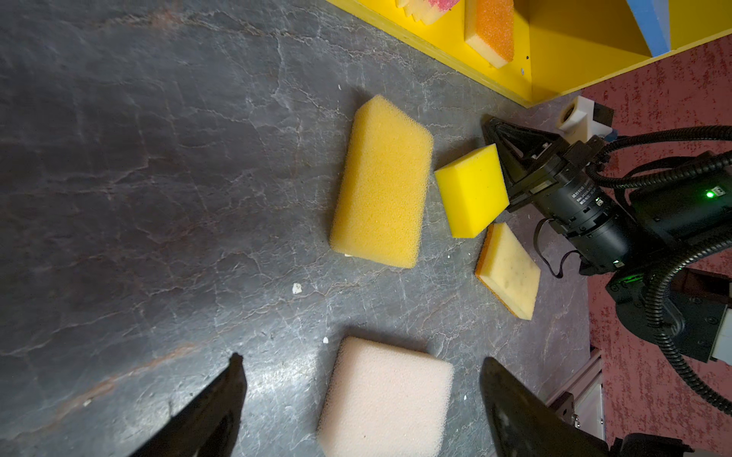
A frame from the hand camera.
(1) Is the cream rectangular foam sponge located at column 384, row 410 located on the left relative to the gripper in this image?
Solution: nope
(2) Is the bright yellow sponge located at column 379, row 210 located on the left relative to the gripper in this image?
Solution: nope
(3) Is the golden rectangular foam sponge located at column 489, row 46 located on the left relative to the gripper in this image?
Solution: nope
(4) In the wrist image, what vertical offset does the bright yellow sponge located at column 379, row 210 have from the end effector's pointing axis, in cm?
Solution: A correction of 1.3 centimetres up.
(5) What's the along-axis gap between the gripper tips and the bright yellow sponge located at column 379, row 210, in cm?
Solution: Looks like 11.3 centimetres.
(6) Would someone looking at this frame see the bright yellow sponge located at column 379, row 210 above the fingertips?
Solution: Yep.
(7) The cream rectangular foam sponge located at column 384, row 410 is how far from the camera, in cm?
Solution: Approximately 18.6 centimetres.
